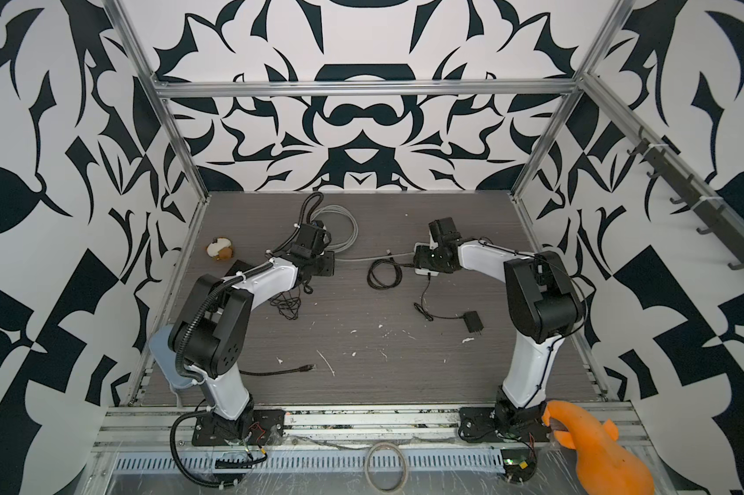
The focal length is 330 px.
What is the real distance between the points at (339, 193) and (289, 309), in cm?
50.9
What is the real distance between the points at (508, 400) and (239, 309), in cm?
55.8
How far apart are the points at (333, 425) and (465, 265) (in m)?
0.474
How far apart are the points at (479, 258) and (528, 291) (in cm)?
15.0
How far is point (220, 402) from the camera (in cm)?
58.5
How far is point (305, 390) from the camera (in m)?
0.814
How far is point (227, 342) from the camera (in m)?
0.476
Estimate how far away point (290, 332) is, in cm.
91.1
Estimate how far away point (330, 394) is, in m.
0.802
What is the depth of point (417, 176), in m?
1.242
